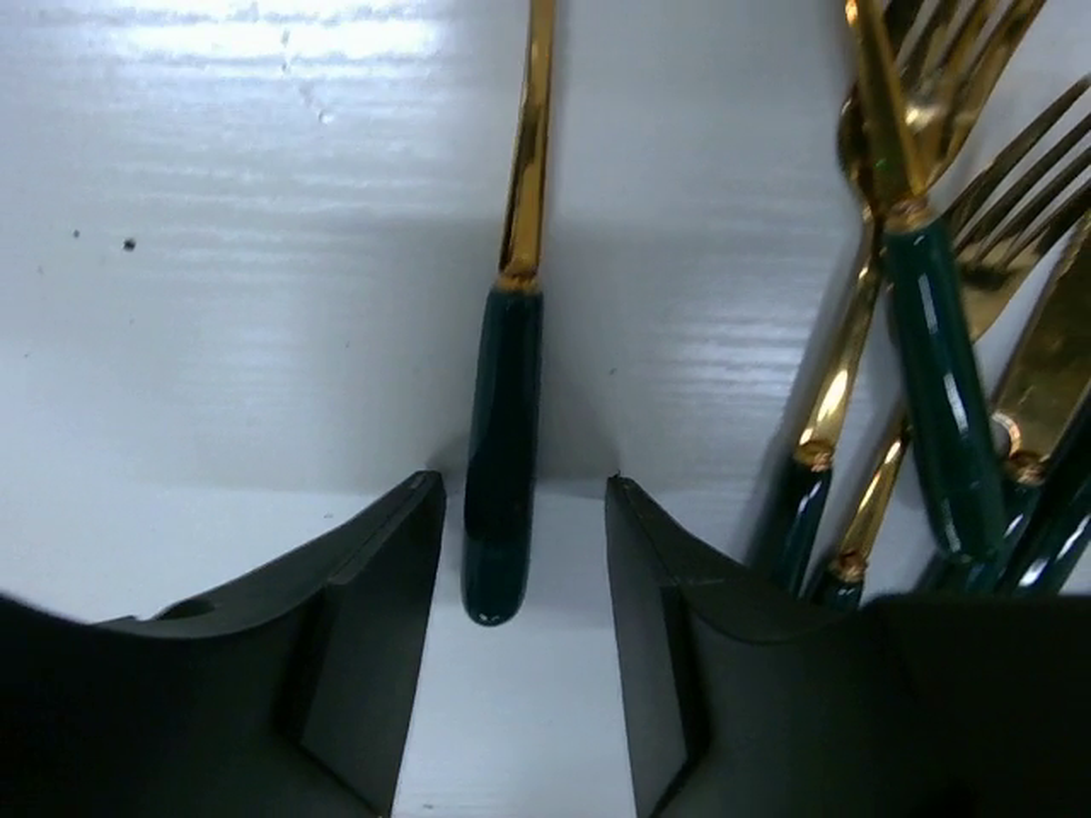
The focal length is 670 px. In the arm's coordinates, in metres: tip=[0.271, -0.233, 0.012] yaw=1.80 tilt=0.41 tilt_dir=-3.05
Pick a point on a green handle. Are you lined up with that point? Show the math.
Green handle: pixel (498, 510)
Spot straight below the gripper: (518, 489)
Error right in the image ≈ -0.005 m
Error up in the image ≈ 0.001 m
Image right, in the arm's axes = (cos(yaw), sin(yaw)) = (cos(1.80), sin(1.80)) = (-0.227, 0.974)
Image up, in the arm's axes = (-sin(yaw), cos(yaw)) = (-0.974, -0.227)
Move = error right · image right + error up · image up = -0.005 · (-0.227, 0.974) + 0.001 · (-0.974, -0.227) = (0.000, -0.005) m
New position = tip + move = (0.271, -0.233) + (0.000, -0.005) = (0.271, -0.238) m
Distance to move = √(0.000² + (-0.005)²) = 0.005 m
Lined up (within 0.02 m)? 0.005 < 0.02, so yes
